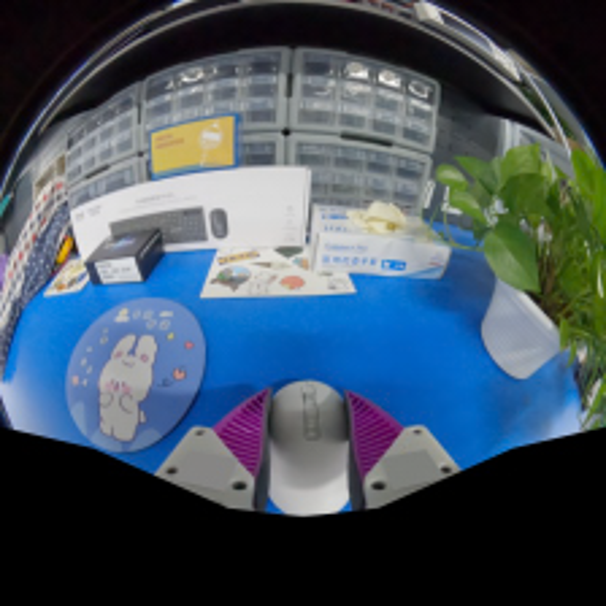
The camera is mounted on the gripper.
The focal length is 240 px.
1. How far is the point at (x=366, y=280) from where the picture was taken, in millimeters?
That's 341 mm.
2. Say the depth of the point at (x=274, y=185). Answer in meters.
About 0.33 m.
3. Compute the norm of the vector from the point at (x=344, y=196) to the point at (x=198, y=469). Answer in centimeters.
It comes to 45 cm.
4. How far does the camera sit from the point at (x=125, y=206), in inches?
Maybe 12 in.
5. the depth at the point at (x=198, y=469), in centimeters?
I'd estimate 7 cm.
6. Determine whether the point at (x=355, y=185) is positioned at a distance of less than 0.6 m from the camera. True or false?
true
